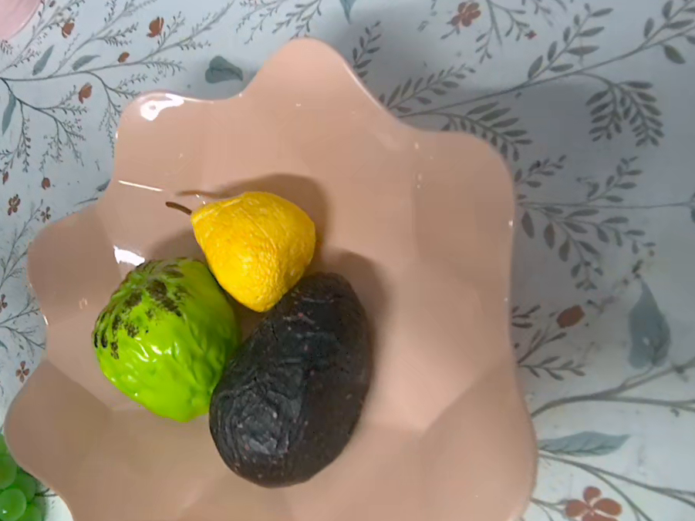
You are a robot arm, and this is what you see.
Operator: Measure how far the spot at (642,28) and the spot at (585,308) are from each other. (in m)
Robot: Roughly 0.114 m.
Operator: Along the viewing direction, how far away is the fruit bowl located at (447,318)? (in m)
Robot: Around 0.218 m.
